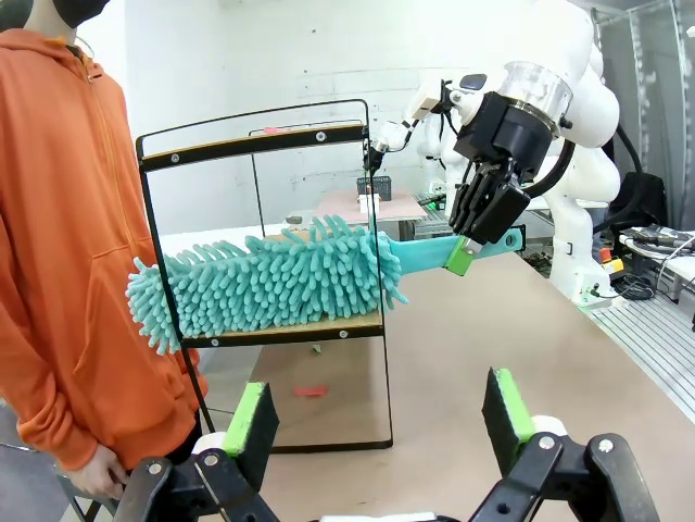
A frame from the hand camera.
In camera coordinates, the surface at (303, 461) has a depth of 40cm.
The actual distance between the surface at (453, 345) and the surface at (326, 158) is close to 323cm.
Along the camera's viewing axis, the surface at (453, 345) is 61cm out.
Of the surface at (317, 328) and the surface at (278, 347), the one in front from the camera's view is the surface at (317, 328).
